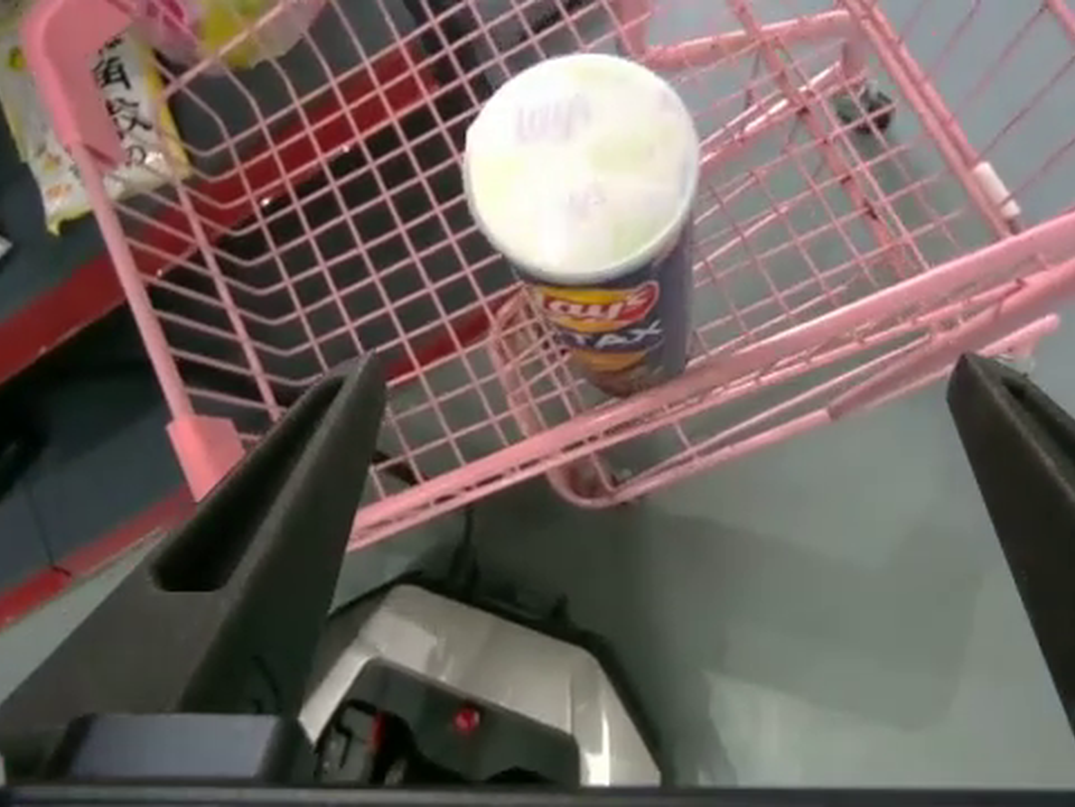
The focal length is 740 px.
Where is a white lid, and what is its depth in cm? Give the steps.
Pixel: (581, 142)
Edge pixels: (464, 168), (697, 168)
Size in the image = 697 - 464 = 233 px
Actual size ≈ 6.8 cm
Distance from the camera = focal length · actual size / size in the image = 740 · 6.8 / 233 = 21.6 cm
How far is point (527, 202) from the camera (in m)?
0.21
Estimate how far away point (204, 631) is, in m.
0.07
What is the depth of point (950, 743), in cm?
87.8
